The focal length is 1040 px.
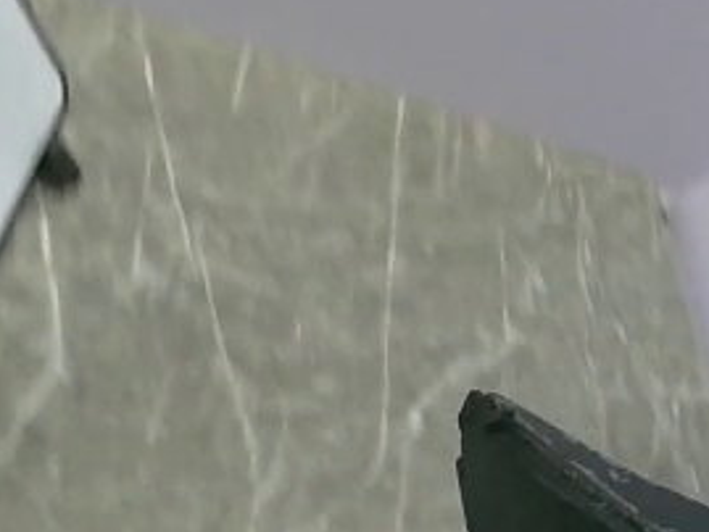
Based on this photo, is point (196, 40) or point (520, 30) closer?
point (196, 40)

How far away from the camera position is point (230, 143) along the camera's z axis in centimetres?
70.7

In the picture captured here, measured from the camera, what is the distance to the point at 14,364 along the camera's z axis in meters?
0.538

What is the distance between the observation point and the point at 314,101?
2.558 ft

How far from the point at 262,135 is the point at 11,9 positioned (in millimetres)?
228

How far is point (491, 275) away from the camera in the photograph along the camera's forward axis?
833 mm

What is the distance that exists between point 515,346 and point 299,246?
0.679 feet

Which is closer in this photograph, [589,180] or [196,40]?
[196,40]

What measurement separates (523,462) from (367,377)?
58.1cm

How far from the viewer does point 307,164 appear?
74.8cm

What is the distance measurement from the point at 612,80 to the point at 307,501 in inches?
17.92

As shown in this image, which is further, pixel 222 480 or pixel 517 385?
pixel 517 385

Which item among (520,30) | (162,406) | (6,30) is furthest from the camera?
(520,30)

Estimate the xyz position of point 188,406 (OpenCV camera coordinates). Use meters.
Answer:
(-0.098, 0.083, 0.601)

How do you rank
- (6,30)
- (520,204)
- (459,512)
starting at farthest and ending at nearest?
(520,204)
(459,512)
(6,30)

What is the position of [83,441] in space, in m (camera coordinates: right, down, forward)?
(-0.148, 0.096, 0.548)

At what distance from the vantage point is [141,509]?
555 mm

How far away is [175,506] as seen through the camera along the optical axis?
569mm

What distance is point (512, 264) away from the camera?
855 mm

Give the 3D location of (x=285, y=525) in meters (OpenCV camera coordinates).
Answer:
(-0.041, 0.155, 0.613)

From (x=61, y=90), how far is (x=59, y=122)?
0.063 feet

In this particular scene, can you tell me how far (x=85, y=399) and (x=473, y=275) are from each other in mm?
359

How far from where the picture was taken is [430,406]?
2.400 ft
